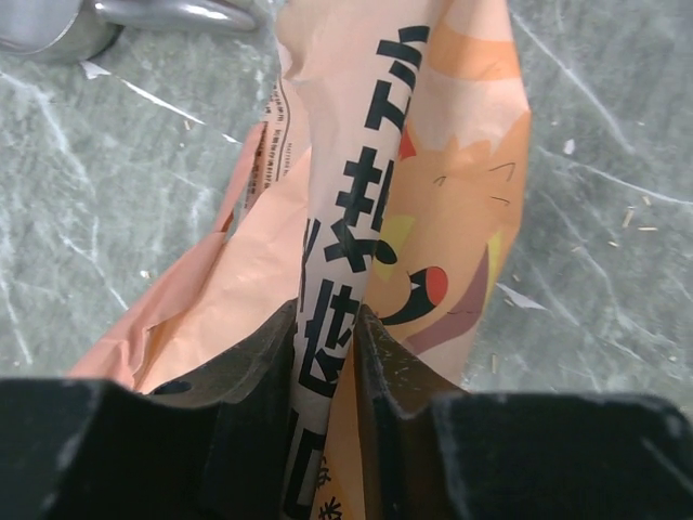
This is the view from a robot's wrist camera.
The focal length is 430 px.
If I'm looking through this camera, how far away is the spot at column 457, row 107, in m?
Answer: Close to 0.149 m.
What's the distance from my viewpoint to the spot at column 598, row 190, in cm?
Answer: It's roughly 23.0 cm from the lens.
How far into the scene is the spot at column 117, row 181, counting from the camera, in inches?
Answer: I'd say 10.6 in.
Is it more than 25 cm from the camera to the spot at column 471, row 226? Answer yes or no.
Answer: no
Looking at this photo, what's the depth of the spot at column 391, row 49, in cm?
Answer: 10.9 cm, roughly.
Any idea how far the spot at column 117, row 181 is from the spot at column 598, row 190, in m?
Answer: It's about 0.287 m.
